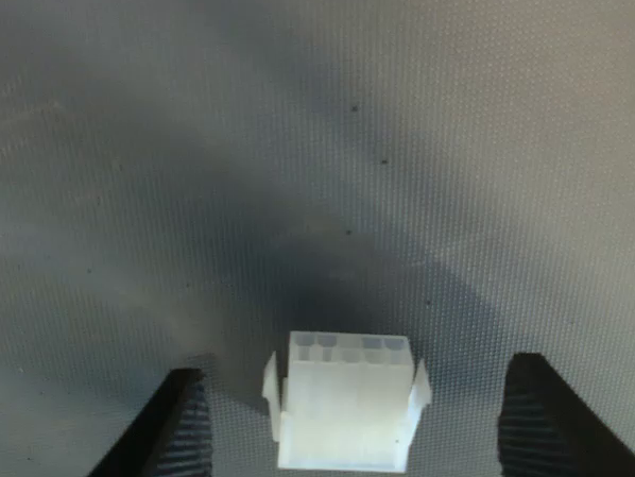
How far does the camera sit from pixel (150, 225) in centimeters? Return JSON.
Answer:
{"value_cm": 11.4}
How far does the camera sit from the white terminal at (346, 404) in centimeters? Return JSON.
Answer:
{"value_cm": 11.7}
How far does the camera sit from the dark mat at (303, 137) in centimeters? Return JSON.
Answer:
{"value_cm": 10.7}
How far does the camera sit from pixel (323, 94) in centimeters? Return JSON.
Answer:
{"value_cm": 10.4}
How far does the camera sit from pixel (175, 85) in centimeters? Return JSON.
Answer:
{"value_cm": 10.4}
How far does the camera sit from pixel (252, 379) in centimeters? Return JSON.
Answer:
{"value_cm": 12.9}
